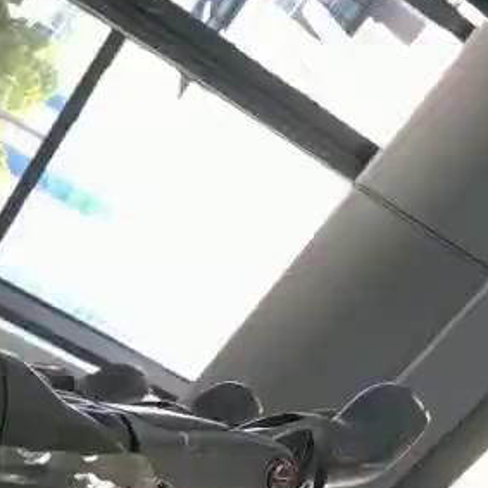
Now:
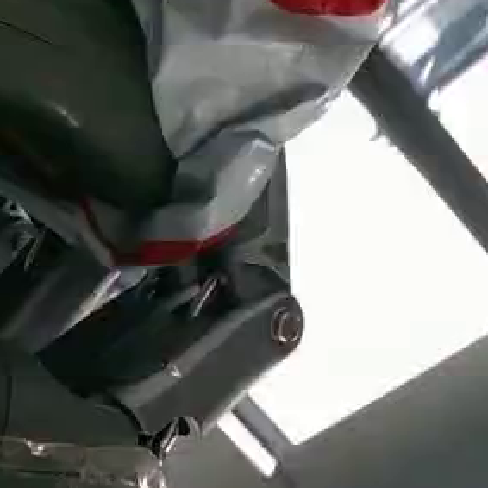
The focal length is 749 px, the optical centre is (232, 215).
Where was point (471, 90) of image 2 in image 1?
[253, 20]
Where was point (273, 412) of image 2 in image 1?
[170, 365]
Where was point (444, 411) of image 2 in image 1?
[318, 306]
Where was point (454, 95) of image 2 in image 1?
[239, 22]
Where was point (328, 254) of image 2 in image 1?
[173, 202]
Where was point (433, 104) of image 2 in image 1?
[223, 35]
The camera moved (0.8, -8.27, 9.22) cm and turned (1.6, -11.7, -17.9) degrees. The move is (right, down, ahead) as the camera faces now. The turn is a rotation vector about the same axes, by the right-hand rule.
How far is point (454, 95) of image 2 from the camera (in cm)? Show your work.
In image 1: (239, 22)
Lens distortion: small
Corrected for the turn = (239, 22) rotated by (-1.6, 11.7, 17.9) degrees = (449, 74)
Parallax in y = 74 - 95 = -21 px
Pixels from centre = 74 - 215 = -141 px
Depth = (focal length · move down - pixels from centre · move ahead) / parallax = (749 · (-8.27) - (-141) · 9.22) / (-21) = (-6194.23 - (-1300.02)) / (-21) = -4894.21 / (-21) = 233.1 cm
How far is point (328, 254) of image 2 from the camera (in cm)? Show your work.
In image 1: (173, 202)
Lens distortion: small
Corrected for the turn = (173, 202) rotated by (-1.6, 11.7, 17.9) degrees = (328, 229)
Parallax in y = 229 - 254 = -25 px
Pixels from centre = 229 - 215 = 14 px
Depth = (focal length · move down - pixels from centre · move ahead) / parallax = (749 · (-8.27) - 14 · 9.22) / (-25) = (-6194.23 - 129.08) / (-25) = -6323.31 / (-25) = 252.9 cm
